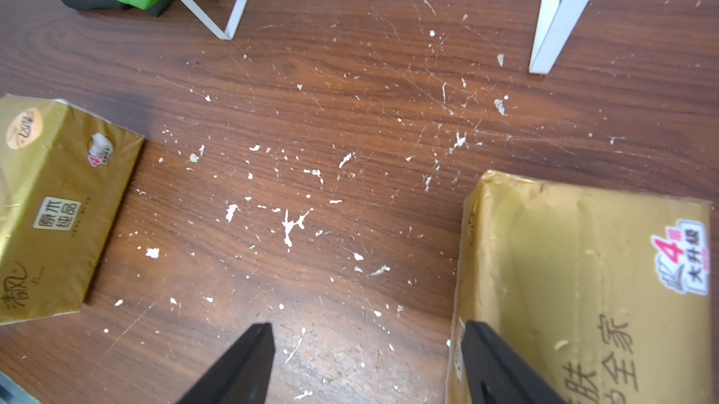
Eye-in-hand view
<question>How far ahead of the fingertips is the gold tissue box @ (35, 197), measured along the gripper's pointing direction, in centimeters? Answer in a sentence.</question>
<answer>The along-axis distance from the fingertips to the gold tissue box @ (35, 197) works out to 12.0 cm.</answer>
<question>Side of the gold tissue box @ (35, 197) with respect to the end effector: left or right? Tell me briefly.</question>
<answer>The gold tissue box @ (35, 197) lies to the gripper's left.</answer>
